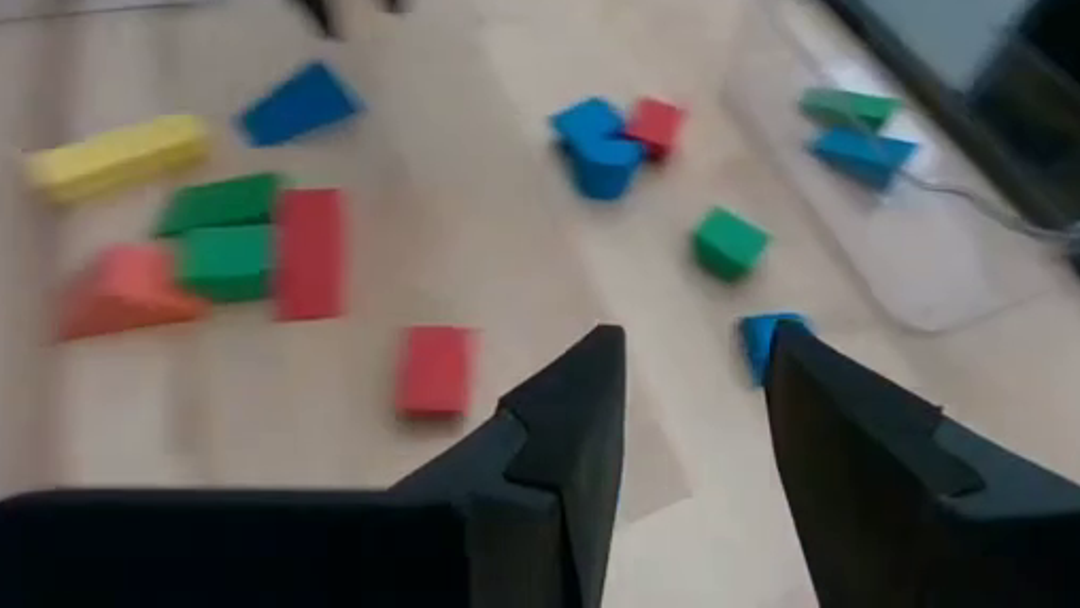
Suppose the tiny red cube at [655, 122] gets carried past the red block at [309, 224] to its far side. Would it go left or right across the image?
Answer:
left
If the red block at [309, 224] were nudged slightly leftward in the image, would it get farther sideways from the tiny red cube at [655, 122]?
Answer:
yes
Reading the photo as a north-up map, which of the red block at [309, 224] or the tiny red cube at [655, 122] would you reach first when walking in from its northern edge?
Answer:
the tiny red cube
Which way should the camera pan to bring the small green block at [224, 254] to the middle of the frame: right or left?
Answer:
left
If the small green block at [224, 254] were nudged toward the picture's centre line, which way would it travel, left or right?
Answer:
right
